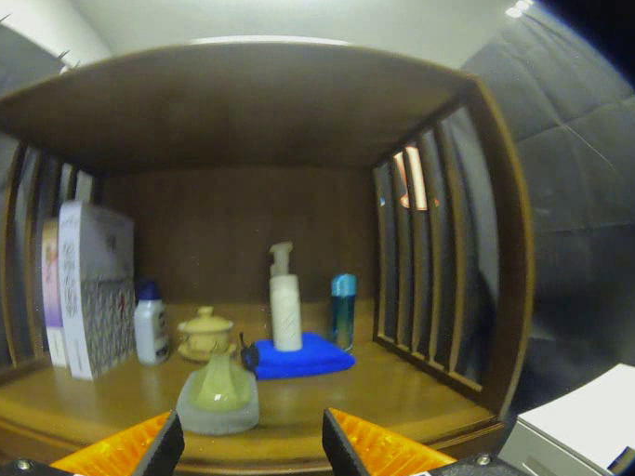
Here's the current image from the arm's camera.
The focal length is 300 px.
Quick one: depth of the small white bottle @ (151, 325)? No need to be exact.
341mm
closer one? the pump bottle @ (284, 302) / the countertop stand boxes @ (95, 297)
the countertop stand boxes
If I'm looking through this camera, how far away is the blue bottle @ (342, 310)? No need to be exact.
435mm
